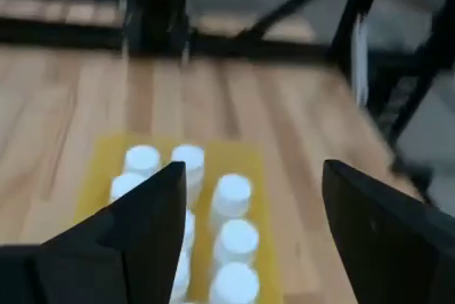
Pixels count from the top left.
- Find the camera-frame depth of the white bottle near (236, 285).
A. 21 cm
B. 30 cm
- B
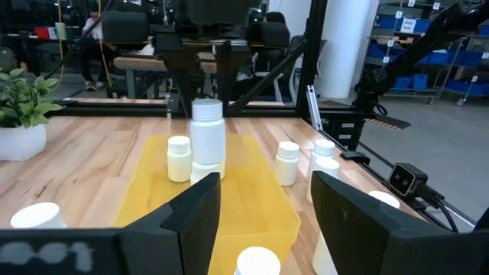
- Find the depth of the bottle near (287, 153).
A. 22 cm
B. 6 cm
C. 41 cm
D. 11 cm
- C
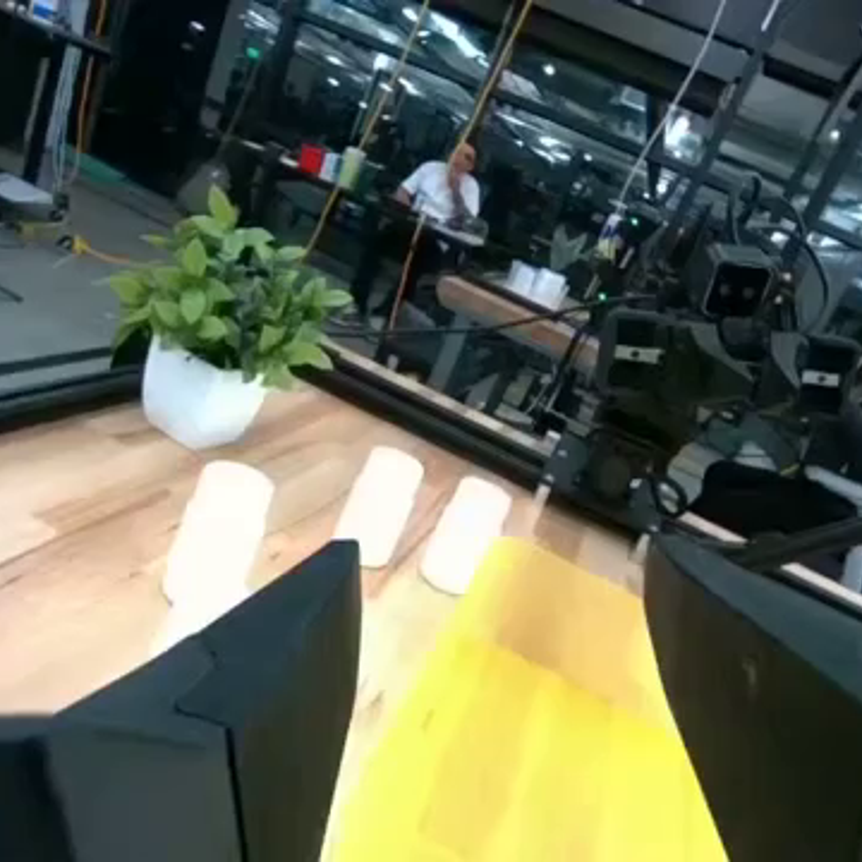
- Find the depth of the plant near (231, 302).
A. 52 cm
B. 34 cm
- A
